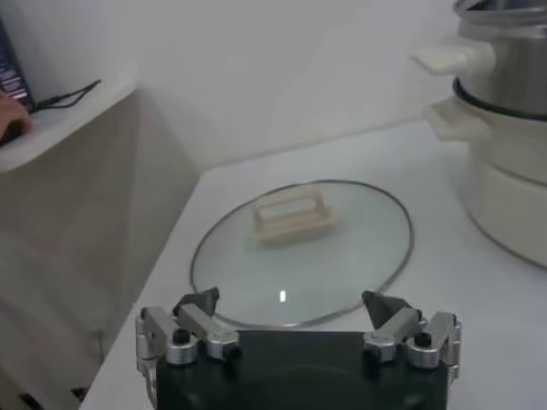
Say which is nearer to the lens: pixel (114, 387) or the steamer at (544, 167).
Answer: The steamer at (544, 167)
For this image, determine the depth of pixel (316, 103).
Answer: Around 0.669 metres
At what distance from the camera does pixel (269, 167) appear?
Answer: Around 0.678 metres
